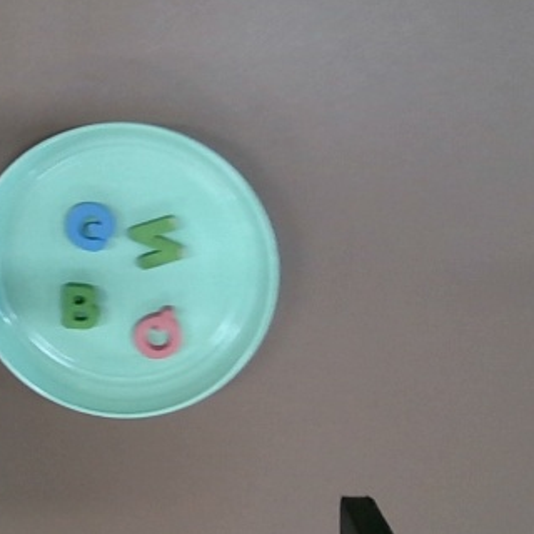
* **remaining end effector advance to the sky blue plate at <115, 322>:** 28.1 cm.
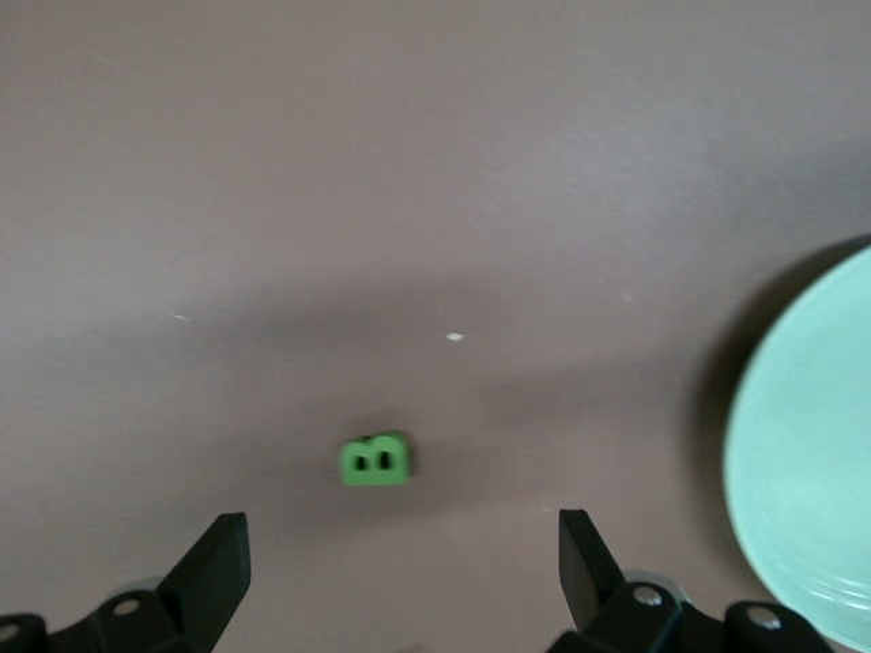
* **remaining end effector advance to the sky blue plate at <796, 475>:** 7.7 cm.
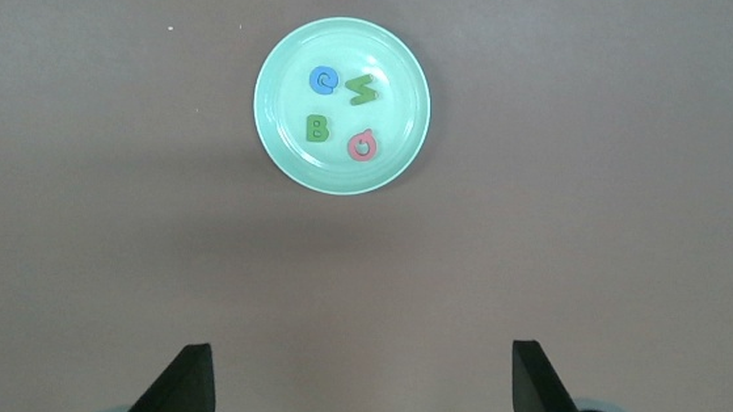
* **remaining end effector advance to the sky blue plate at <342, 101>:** 43.7 cm.
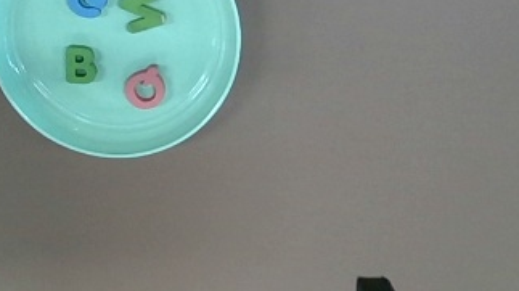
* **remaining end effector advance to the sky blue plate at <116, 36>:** 34.8 cm.
